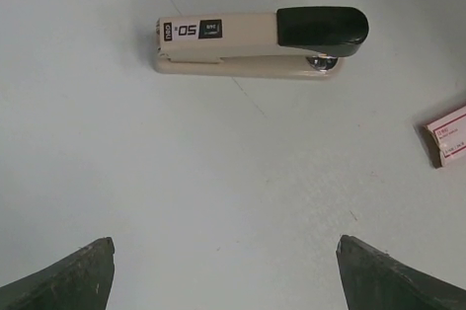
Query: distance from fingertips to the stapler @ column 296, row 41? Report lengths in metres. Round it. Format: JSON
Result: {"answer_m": 0.17}
